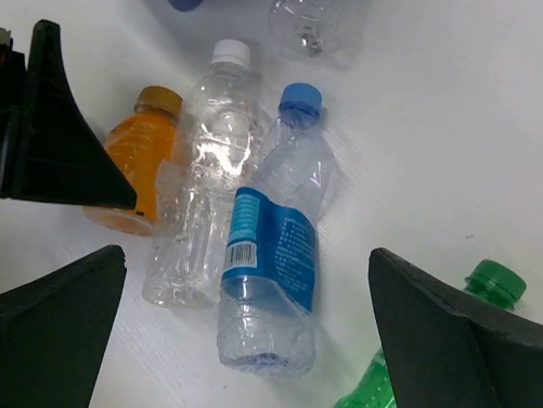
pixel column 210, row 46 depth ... 388 mm.
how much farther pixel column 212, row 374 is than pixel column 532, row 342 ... 251 mm.
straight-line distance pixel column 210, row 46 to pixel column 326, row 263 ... 223 mm.
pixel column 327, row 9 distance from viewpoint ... 369 mm.
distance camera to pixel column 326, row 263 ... 323 mm.
